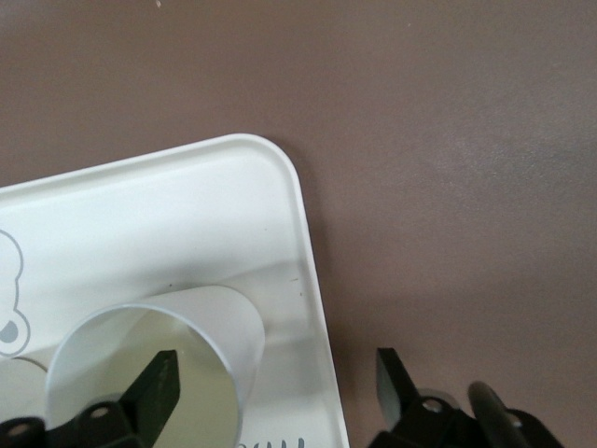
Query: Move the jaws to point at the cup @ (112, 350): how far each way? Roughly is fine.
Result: Left by 8cm, then up by 0cm.
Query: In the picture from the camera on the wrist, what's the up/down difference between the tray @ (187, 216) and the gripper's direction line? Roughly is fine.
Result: Up by 6cm.
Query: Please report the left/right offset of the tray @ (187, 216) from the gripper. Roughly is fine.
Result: Left by 5cm.
